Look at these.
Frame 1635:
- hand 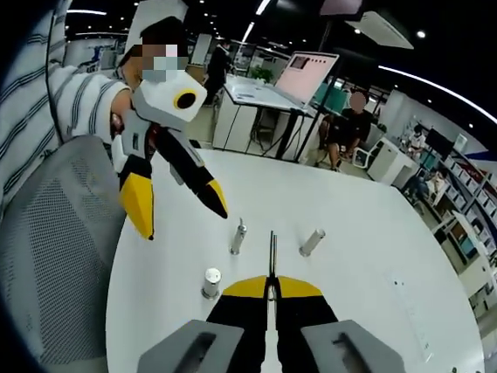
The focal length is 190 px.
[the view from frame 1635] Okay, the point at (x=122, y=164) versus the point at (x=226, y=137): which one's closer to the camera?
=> the point at (x=122, y=164)
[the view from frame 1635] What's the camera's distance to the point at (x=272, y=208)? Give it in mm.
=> 415 mm
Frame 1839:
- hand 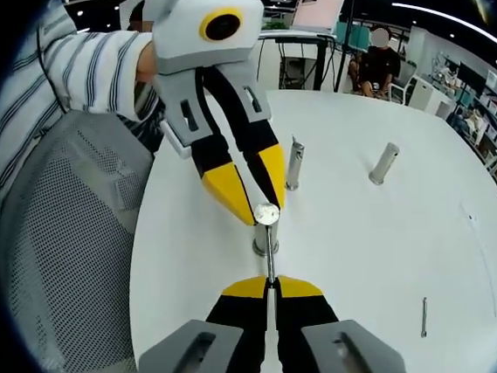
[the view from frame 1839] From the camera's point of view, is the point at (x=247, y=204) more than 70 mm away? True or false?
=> true
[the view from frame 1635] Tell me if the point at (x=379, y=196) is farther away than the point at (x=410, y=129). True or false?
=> false
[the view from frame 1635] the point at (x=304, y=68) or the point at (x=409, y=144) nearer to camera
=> the point at (x=304, y=68)
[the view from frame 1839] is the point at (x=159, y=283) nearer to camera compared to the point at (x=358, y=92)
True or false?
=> true
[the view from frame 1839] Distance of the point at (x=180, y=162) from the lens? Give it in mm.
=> 274 mm
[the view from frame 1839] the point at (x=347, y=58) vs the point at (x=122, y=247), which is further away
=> the point at (x=347, y=58)
